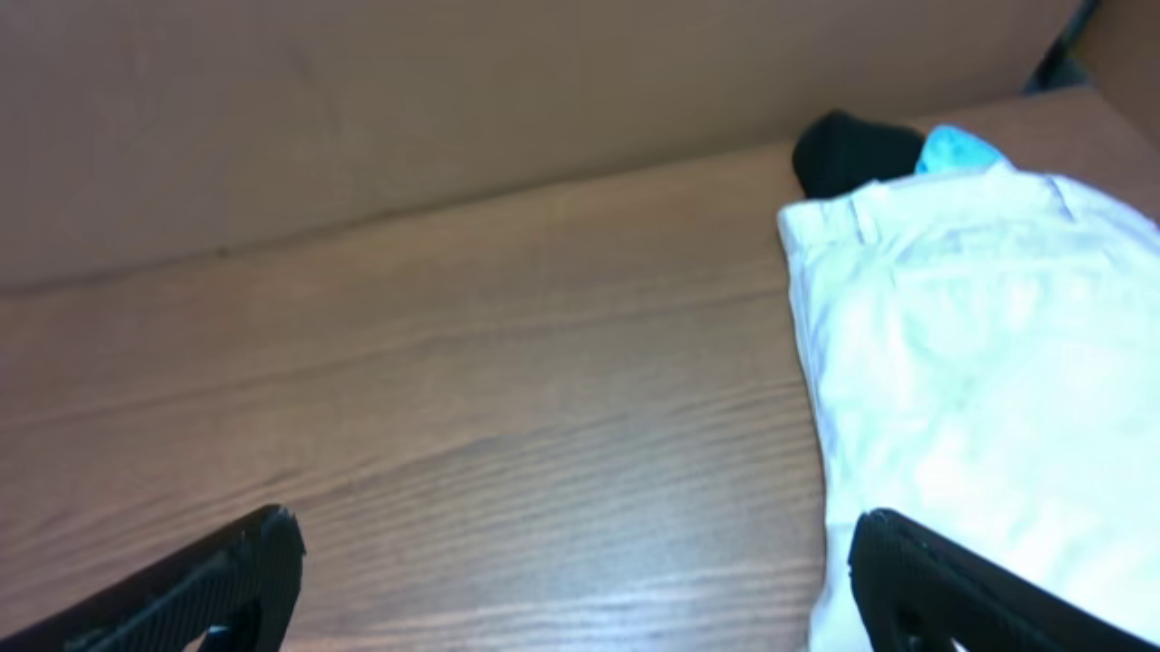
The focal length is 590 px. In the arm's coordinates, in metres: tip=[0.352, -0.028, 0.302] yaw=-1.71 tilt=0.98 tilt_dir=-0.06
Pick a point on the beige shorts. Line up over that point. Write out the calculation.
Beige shorts: at (961, 364)
Going straight down, the gripper lands at: (636, 644)
Error right in the picture ≈ 0.220 m
Error up in the picture ≈ 0.158 m
Picture right, in the arm's axes = (cos(yaw), sin(yaw)) = (cos(-1.71), sin(-1.71)) = (-0.139, -0.990)
Picture up, in the arm's axes = (-sin(yaw), cos(yaw)) = (0.990, -0.139)
Move = error right · picture right + error up · picture up = 0.220 · (-0.139, -0.990) + 0.158 · (0.990, -0.139) = (0.126, -0.240) m
Goal = tip + move = (0.352, -0.028) + (0.126, -0.240) = (0.478, -0.268) m
Distance to move = √(0.126² + (-0.240)²) = 0.271 m
Lined up to begin with (within 0.02 m)? 0.271 ≥ 0.02, so no
